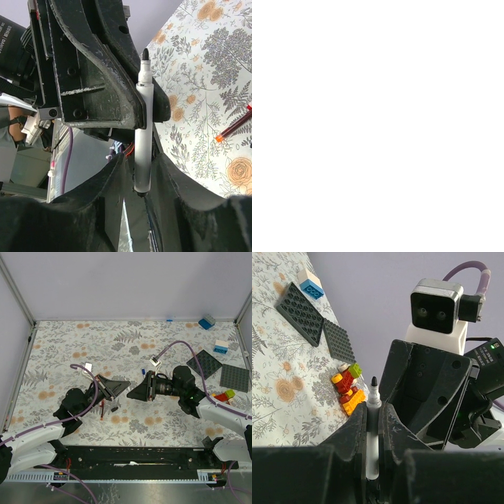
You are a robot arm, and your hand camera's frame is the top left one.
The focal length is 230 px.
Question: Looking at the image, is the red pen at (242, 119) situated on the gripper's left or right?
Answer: The red pen at (242, 119)? right.

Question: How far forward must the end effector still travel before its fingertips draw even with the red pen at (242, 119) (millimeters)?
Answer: 135 mm from the fingertips.

